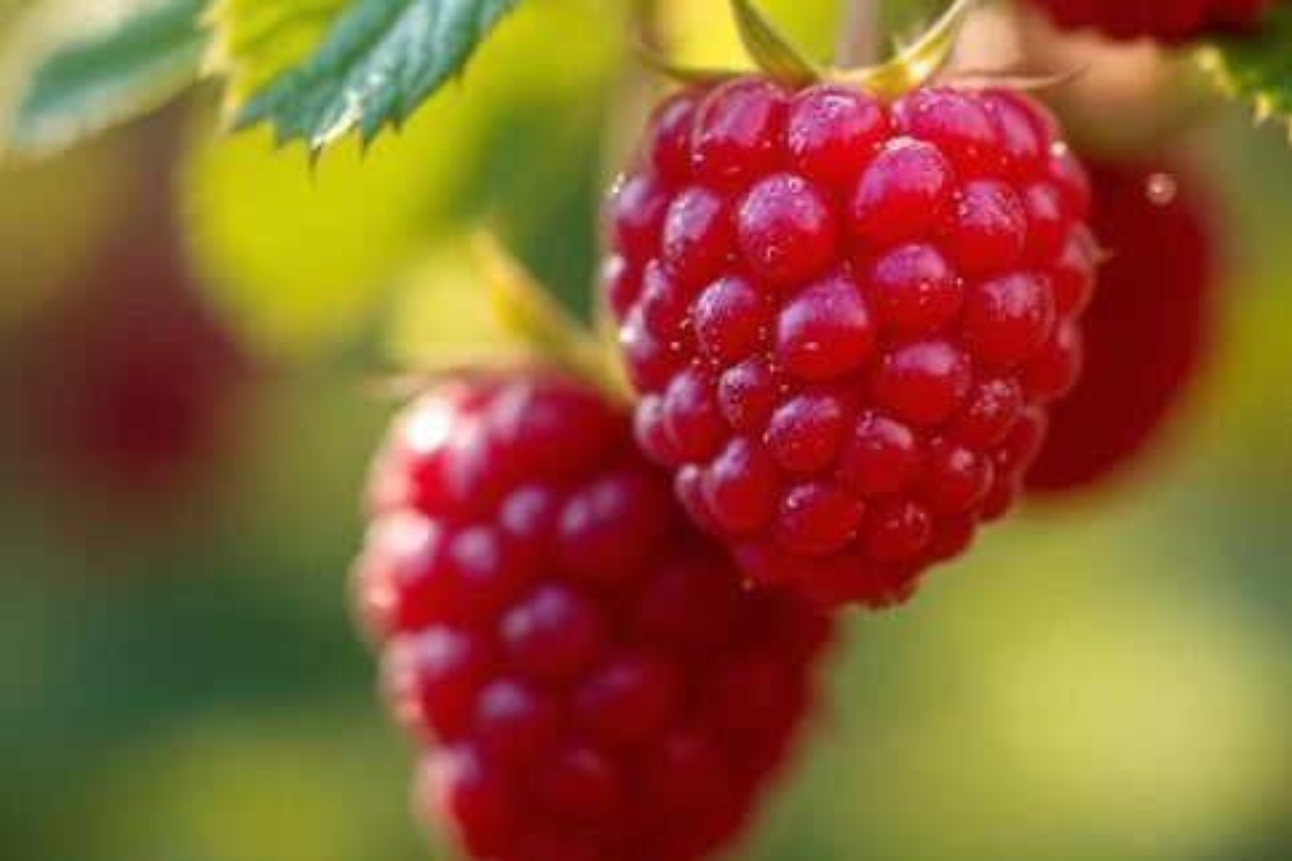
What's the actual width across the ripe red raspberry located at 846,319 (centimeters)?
Approximately 1.9 cm

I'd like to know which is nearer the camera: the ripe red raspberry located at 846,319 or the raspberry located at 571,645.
The ripe red raspberry

